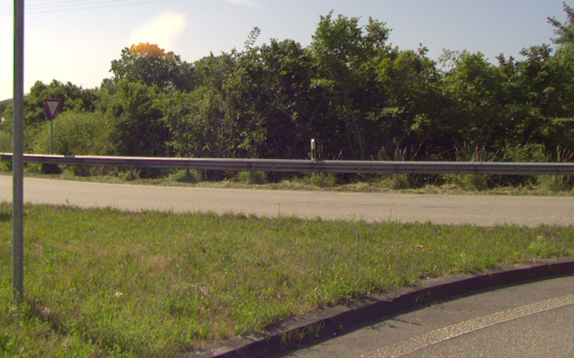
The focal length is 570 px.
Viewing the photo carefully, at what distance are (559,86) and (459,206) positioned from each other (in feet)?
49.0

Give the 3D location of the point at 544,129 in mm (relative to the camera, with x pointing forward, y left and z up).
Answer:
(22981, -9382, 1852)

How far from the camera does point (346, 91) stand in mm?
22205

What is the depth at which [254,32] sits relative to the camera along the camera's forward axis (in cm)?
2190

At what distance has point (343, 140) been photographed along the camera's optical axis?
2486 centimetres

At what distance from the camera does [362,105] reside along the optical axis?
82.0 feet

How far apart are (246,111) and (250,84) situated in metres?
1.11

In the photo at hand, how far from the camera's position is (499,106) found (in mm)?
23226

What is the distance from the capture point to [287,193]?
14.6 metres

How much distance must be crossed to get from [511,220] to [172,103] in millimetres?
16927

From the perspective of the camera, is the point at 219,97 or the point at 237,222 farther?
the point at 219,97

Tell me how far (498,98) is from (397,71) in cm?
384

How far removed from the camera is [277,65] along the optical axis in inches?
919

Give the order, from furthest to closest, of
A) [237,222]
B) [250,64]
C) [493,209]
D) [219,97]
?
[219,97]
[250,64]
[493,209]
[237,222]

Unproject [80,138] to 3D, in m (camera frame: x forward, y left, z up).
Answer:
(34.24, 12.86, 2.36)

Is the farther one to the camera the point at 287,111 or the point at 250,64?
the point at 287,111

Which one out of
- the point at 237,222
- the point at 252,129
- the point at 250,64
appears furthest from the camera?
the point at 252,129

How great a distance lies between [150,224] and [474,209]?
6.84m

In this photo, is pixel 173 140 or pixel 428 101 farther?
pixel 173 140

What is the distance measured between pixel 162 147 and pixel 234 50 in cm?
605

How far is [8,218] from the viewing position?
852 centimetres

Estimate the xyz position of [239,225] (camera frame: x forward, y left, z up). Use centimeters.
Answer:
(857, 72, -66)

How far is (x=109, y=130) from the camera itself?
2801 cm
